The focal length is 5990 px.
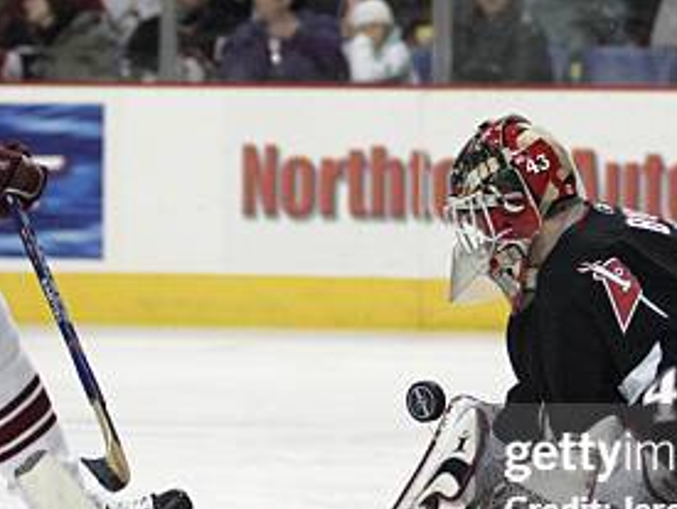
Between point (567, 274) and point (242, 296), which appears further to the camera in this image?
point (242, 296)

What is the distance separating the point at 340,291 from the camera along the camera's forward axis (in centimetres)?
1778

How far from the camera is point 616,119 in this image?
57.3ft

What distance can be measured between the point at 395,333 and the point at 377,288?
23 cm

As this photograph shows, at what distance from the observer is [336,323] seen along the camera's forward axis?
1778 cm

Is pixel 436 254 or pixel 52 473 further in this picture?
pixel 436 254

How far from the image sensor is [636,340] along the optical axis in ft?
24.1

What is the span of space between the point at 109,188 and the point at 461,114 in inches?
44.5

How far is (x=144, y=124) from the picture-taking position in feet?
59.3

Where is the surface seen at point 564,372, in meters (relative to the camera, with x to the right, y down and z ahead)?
(0.28, 0.15, 7.39)

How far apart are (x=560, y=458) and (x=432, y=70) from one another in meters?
10.4

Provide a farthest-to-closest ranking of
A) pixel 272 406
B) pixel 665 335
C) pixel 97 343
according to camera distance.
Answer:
pixel 97 343
pixel 272 406
pixel 665 335

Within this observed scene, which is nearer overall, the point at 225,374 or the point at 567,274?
the point at 567,274

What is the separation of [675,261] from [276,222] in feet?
34.0

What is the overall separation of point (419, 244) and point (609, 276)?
1034cm

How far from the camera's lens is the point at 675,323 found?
7386 millimetres

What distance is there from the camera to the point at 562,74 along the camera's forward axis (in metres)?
17.6

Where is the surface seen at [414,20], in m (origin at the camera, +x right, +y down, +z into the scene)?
(0.23, -0.70, 17.85)

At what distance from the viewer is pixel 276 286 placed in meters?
17.9

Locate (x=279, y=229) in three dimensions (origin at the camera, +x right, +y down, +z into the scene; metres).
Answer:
(-0.18, -0.07, 17.86)

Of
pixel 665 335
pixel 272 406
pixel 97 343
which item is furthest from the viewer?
pixel 97 343

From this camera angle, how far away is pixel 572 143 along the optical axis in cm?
1753

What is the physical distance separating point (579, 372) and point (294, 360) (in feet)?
28.7
